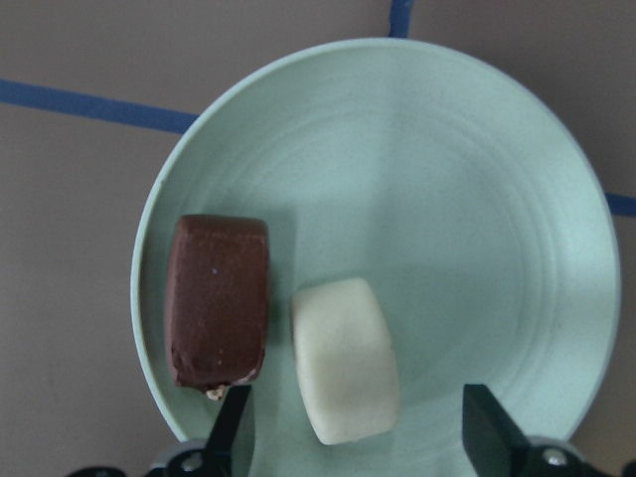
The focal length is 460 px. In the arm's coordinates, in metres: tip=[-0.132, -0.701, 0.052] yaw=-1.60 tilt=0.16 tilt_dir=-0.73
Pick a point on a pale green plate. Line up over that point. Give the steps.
Pale green plate: at (398, 164)
Spot straight below the gripper: (351, 395)
Offset right in the image ≈ 0.027 m
Offset up in the image ≈ 0.092 m
Image right, in the arm's axes = (cos(yaw), sin(yaw)) = (cos(-1.60), sin(-1.60)) = (-0.029, -1.000)
Image up, in the arm's axes = (-sin(yaw), cos(yaw)) = (1.000, -0.029)
Move = offset right · image right + offset up · image up = 0.027 · (-0.029, -1.000) + 0.092 · (1.000, -0.029) = (0.091, -0.030) m
New position = tip + move = (-0.132, -0.701) + (0.091, -0.030) = (-0.041, -0.731) m
Length of the move = √(0.091² + (-0.030)²) = 0.096 m
Lined up before the move (within 0.02 m)? 0.096 ≥ 0.02, so no
